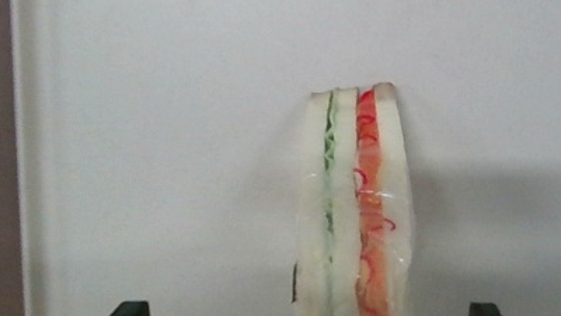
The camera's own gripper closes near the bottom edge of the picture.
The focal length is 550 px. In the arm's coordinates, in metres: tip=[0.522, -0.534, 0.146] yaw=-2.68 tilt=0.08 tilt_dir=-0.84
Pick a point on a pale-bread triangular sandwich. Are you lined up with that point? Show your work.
Pale-bread triangular sandwich: pixel (354, 239)
Where the gripper would land: (328, 241)
Offset right in the picture: about 0.011 m
Offset up in the picture: about 0.001 m
Picture right, in the arm's axes = (cos(yaw), sin(yaw)) = (cos(-2.68), sin(-2.68)) = (-0.895, -0.445)
Picture up, in the arm's axes = (-sin(yaw), cos(yaw)) = (0.445, -0.895)
Move = offset right * picture right + offset up * picture up = 0.011 * (-0.895, -0.445) + 0.001 * (0.445, -0.895) = (-0.009, -0.006) m
New position = tip + move = (0.522, -0.534) + (-0.009, -0.006) = (0.513, -0.540) m
Length of the move = sqrt((-0.009)^2 + (-0.006)^2) = 0.011 m
Lined up (within 0.02 m)? 0.011 < 0.02, so yes
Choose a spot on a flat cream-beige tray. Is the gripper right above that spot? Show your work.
Flat cream-beige tray: pixel (156, 70)
Where the gripper would land: (328, 241)
Offset right in the picture: about -0.099 m
Offset up in the picture: about 0.076 m
Picture right, in the arm's axes = (cos(yaw), sin(yaw)) = (cos(-2.68), sin(-2.68)) = (-0.895, -0.445)
Picture up, in the arm's axes = (-sin(yaw), cos(yaw)) = (0.445, -0.895)
Move = offset right * picture right + offset up * picture up = -0.099 * (-0.895, -0.445) + 0.076 * (0.445, -0.895) = (0.122, -0.024) m
New position = tip + move = (0.522, -0.534) + (0.122, -0.024) = (0.644, -0.558) m
Length of the move = sqrt(0.122^2 + (-0.024)^2) = 0.124 m
Lined up (within 0.02 m)? 0.124 >= 0.02, so no
